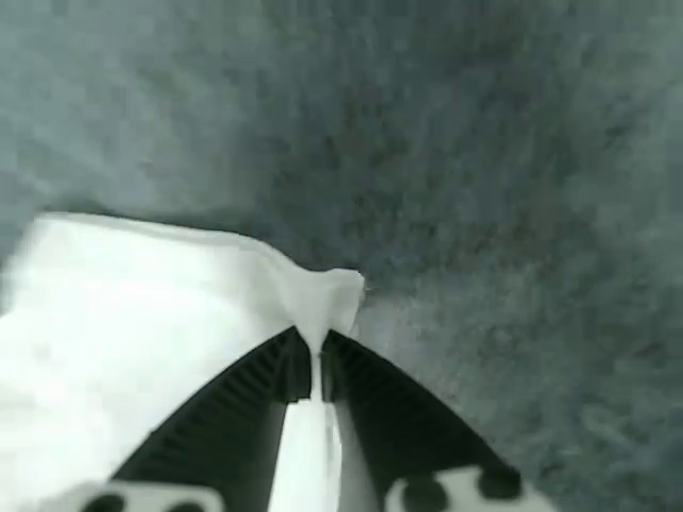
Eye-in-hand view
How far off is the spot at (x=269, y=424) from whoever took this picture? Answer: I'd say 9.9 centimetres.
From the camera, how far is the spot at (x=156, y=454)? Answer: I'd estimate 8.5 centimetres.
Give me the depth of the spot at (x=151, y=461). Answer: The depth is 8.3 centimetres.
Which of these two is further from the camera: the spot at (x=244, y=411), the spot at (x=338, y=357)? Answer: Farther: the spot at (x=338, y=357)
i need the depth for the spot at (x=349, y=356) Answer: The depth is 12.0 centimetres.
Please report the distance between the lens and the spot at (x=275, y=363). Answer: About 11.6 centimetres.
